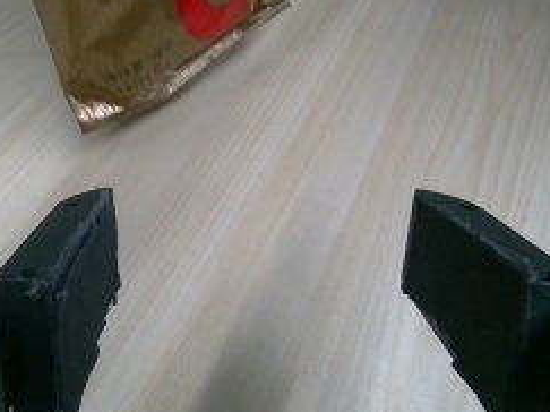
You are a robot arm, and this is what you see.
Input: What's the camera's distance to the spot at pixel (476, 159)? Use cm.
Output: Along the camera's viewing axis, the spot at pixel (476, 159) is 19.9 cm out.
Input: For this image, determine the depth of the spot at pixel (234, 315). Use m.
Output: The estimated depth of the spot at pixel (234, 315) from the camera is 0.148 m.
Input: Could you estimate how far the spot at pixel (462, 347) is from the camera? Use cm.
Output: The range from the camera to the spot at pixel (462, 347) is 8.7 cm.
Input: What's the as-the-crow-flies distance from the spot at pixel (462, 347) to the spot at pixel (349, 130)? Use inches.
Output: From the spot at pixel (462, 347) to the spot at pixel (349, 130) it is 4.8 in.
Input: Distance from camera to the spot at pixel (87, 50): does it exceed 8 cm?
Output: yep
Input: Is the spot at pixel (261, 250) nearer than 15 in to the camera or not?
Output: yep
